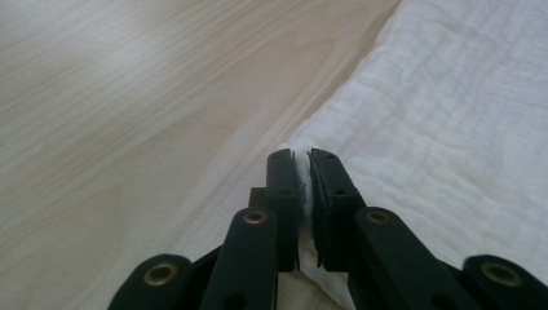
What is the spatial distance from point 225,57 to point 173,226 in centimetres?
9.2

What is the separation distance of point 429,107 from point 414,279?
10.3 cm

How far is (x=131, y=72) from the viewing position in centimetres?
14.2

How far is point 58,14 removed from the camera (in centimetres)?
16.1

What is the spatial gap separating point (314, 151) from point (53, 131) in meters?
0.116

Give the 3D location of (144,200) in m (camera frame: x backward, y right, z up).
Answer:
(-0.111, -0.052, -0.018)

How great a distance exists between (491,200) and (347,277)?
6.3 cm

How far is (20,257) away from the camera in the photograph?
3.91 inches

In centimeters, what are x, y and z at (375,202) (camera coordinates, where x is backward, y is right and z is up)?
(-9.6, 3.5, -1.6)

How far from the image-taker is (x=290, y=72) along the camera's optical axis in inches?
5.82

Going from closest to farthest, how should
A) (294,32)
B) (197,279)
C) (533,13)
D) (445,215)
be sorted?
(197,279), (445,215), (294,32), (533,13)

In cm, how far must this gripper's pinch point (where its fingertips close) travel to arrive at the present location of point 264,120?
3.4

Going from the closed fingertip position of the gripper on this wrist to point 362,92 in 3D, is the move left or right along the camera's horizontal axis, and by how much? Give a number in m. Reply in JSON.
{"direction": "right", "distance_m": 0.031}

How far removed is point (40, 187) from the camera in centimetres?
11.1

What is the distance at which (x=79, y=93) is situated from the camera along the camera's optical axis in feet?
0.441

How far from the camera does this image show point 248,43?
15.7cm

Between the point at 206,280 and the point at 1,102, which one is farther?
the point at 1,102

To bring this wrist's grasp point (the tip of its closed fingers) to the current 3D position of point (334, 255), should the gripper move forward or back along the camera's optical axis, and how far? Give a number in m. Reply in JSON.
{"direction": "back", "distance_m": 0.036}

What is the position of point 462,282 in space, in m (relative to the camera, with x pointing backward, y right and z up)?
(-0.058, 0.039, -0.026)

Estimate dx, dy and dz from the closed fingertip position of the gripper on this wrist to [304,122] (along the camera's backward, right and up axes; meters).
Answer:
(-0.013, 0.004, 0.022)

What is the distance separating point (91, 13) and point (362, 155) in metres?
0.172

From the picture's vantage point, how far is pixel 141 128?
0.127 m

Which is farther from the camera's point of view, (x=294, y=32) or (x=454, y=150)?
(x=294, y=32)

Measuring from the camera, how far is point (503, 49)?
168 millimetres

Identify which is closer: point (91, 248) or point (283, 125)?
point (91, 248)

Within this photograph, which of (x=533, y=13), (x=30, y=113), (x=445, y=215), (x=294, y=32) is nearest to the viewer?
(x=445, y=215)

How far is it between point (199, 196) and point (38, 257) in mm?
59
